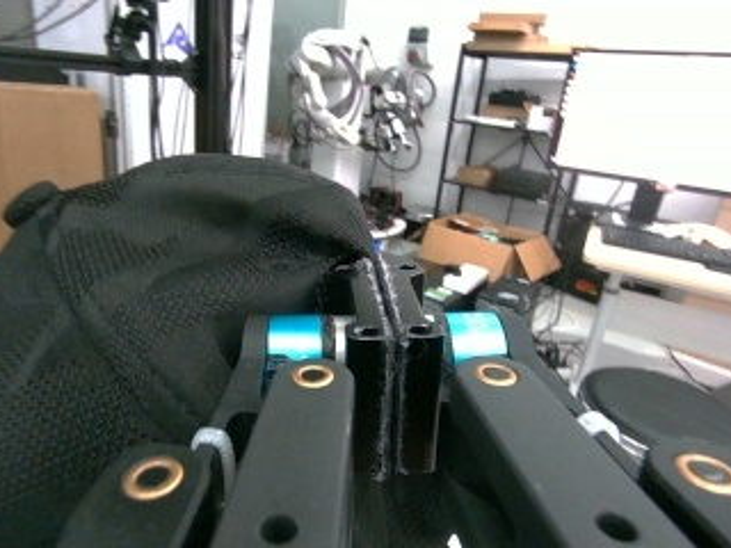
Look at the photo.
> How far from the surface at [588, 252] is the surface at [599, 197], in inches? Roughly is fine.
Approximately 65 inches.
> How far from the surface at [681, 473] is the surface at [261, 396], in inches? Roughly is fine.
Approximately 2 inches.
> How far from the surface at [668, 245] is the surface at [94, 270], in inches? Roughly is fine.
Approximately 61 inches.
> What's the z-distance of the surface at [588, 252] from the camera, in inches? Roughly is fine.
Approximately 54 inches.
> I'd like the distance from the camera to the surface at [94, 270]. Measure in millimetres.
Approximately 92 millimetres.
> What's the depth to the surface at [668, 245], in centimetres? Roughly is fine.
Approximately 139 centimetres.
